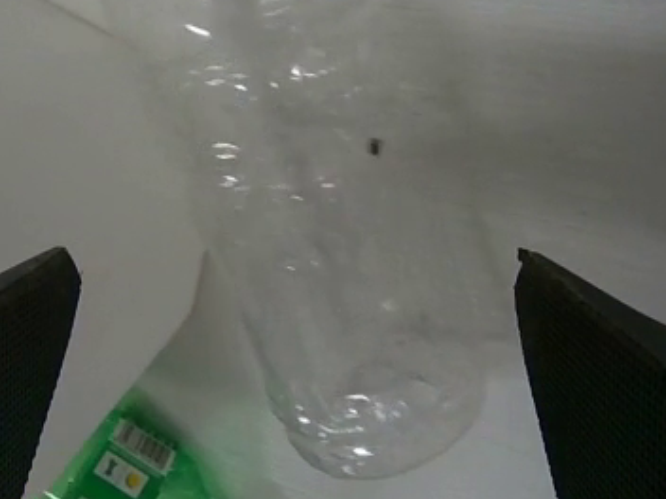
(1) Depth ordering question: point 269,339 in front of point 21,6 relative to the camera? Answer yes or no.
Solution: No
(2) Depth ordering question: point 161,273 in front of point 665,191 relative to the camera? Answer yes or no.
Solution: No
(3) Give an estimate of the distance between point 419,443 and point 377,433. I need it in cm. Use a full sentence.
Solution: Point 419,443 and point 377,433 sit about 1.7 cm from each other.
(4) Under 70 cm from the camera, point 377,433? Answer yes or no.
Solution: Yes
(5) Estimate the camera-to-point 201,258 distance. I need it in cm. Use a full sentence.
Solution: Point 201,258 lies at roughly 28.3 cm from the camera.
